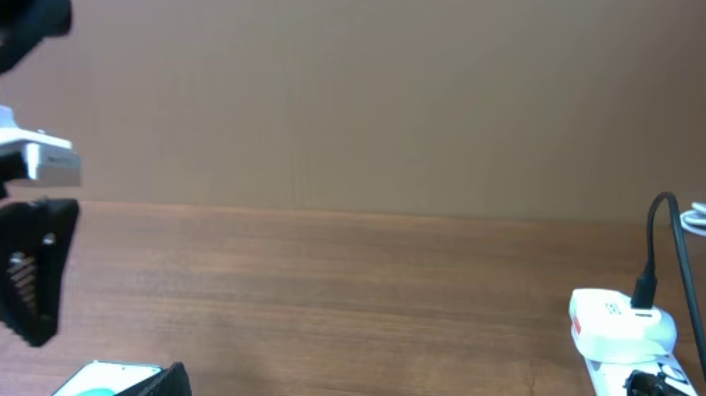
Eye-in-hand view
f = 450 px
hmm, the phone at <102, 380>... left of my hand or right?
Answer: Looks like left.
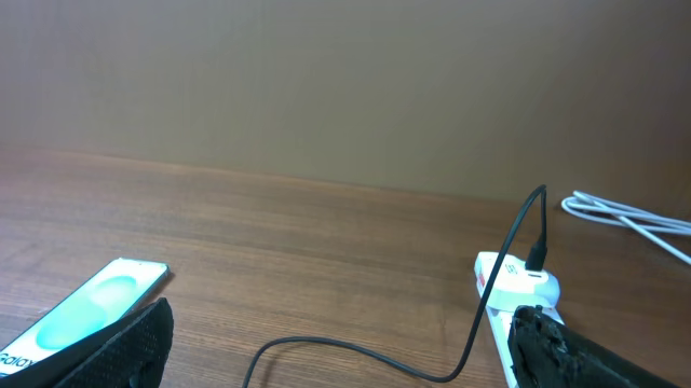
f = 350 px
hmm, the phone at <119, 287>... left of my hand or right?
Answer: Looks like left.
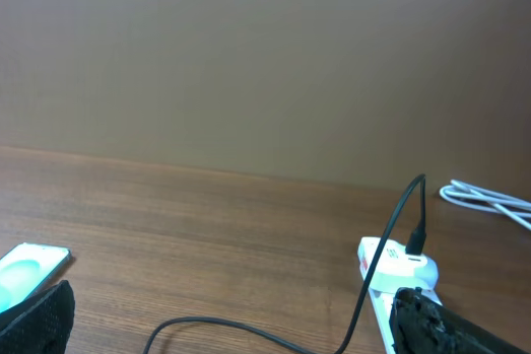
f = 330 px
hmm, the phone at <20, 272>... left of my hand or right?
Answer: Looks like left.
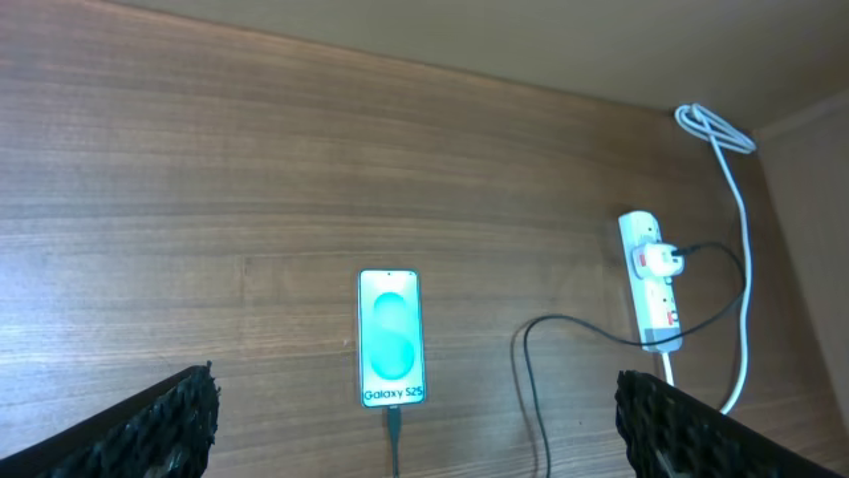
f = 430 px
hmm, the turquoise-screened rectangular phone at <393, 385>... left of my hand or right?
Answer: Looks like left.
